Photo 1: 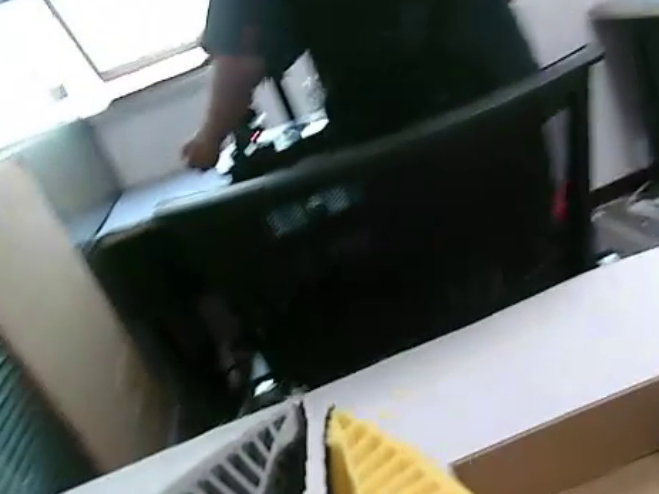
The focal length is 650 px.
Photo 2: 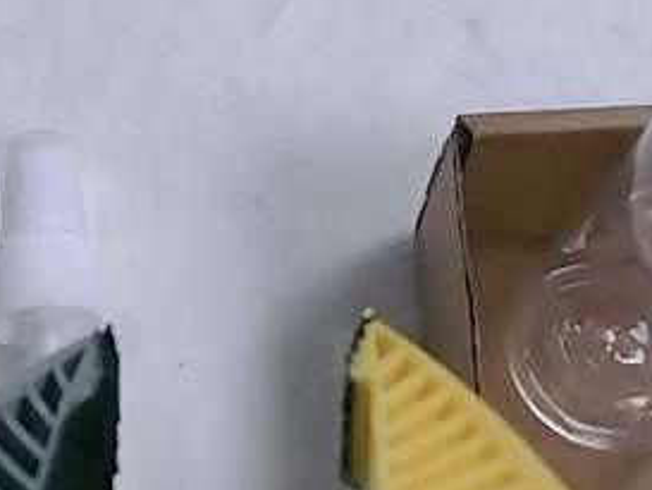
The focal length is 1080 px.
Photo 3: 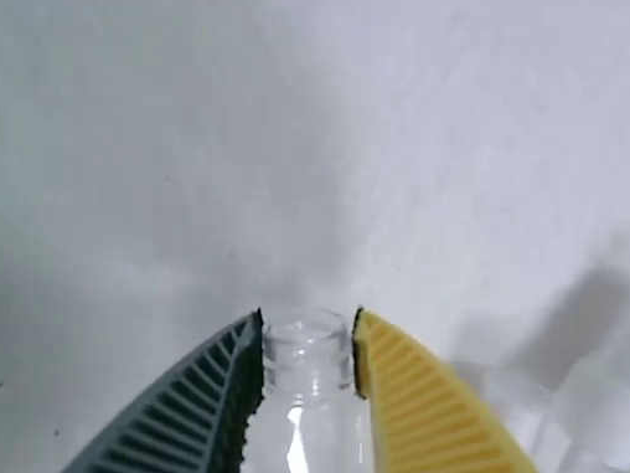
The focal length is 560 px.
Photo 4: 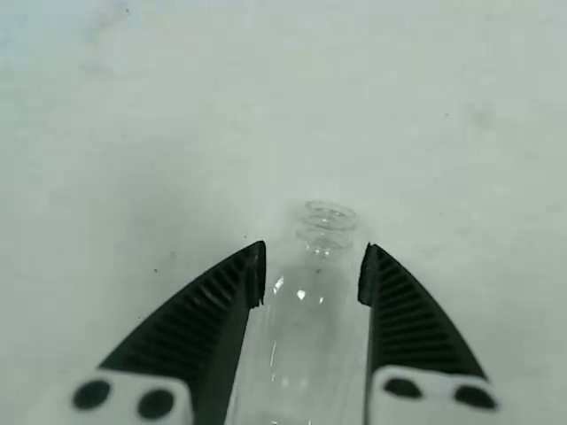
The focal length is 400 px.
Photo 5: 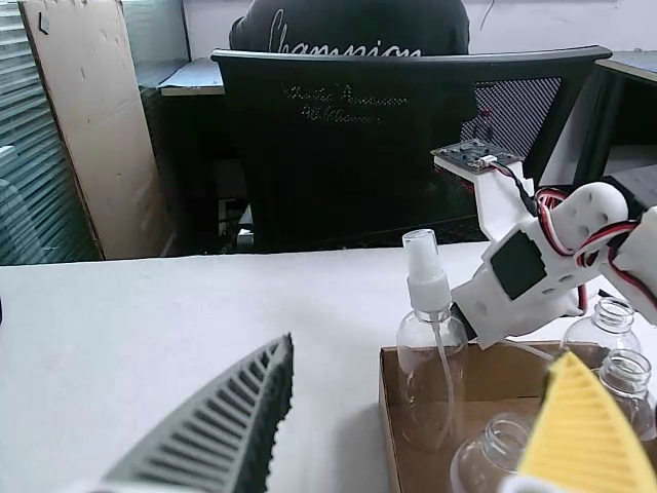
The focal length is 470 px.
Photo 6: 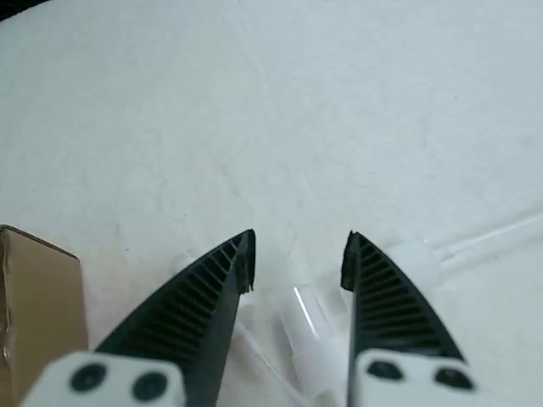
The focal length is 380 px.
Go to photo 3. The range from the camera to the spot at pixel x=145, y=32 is 12.1 centimeters.
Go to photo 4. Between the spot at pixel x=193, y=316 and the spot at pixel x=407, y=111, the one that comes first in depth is the spot at pixel x=193, y=316.
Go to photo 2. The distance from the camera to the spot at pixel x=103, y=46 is 24.1 centimeters.
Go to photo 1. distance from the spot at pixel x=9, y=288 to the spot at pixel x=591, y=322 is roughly 89.4 centimeters
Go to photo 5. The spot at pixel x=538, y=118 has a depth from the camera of 60.4 centimeters.
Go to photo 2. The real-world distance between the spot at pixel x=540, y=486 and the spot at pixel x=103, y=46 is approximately 15.6 centimeters.
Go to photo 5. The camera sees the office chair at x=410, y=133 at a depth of 60.2 centimeters.
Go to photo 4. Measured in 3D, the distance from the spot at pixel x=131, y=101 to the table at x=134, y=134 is 1.3 centimeters.
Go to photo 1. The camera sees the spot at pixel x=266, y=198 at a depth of 65.7 centimeters.
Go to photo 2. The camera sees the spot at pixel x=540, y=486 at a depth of 12.2 centimeters.
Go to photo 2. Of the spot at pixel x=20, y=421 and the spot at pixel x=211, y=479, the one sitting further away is the spot at pixel x=211, y=479.
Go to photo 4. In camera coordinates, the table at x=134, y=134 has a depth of 17.1 centimeters.
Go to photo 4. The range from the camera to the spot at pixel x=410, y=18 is 14.3 centimeters.
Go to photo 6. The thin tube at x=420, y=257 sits 18.3 centimeters from the camera.
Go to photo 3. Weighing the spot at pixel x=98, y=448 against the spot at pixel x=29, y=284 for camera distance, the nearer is the spot at pixel x=98, y=448.
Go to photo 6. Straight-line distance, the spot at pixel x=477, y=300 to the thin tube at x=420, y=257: 3.0 centimeters.
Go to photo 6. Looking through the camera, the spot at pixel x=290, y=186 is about 21.7 centimeters away.
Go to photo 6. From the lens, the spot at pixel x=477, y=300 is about 17.5 centimeters away.
